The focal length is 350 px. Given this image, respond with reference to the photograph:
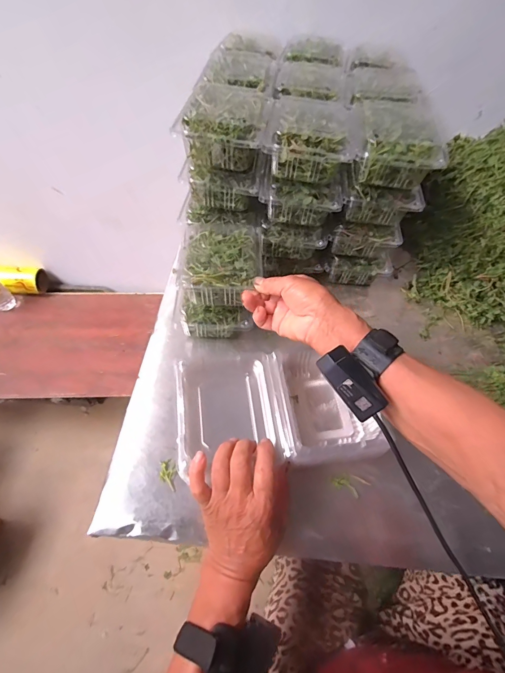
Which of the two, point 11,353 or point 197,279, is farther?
point 11,353

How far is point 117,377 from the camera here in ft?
3.449

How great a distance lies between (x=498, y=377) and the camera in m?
0.523

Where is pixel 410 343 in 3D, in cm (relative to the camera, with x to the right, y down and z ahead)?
(24.8, 1.2, 55.5)

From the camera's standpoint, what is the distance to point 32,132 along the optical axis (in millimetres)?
945

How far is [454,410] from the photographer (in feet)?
1.004

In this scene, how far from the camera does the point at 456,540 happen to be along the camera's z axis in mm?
401

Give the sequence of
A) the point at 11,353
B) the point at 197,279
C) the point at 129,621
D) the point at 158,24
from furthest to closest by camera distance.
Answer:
1. the point at 11,353
2. the point at 129,621
3. the point at 158,24
4. the point at 197,279

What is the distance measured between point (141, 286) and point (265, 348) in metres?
0.860

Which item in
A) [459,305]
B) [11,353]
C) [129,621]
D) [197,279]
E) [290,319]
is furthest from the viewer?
[11,353]

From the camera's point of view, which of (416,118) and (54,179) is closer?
(416,118)

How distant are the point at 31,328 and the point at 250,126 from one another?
40.33 inches

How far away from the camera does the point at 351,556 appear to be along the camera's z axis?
1.337 ft

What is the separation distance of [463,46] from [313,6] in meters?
0.306

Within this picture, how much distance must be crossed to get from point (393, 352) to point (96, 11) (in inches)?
36.94

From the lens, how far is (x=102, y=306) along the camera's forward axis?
1.196 meters

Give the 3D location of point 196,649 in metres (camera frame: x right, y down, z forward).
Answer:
(-0.049, 0.273, 0.308)

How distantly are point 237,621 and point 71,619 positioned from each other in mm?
937

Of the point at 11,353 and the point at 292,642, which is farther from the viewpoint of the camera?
the point at 11,353

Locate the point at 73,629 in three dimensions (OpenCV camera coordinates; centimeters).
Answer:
(-47.9, 78.4, 94.3)

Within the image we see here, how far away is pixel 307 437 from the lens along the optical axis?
424mm

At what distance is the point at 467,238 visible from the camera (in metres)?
0.662

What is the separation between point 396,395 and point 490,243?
42.9cm
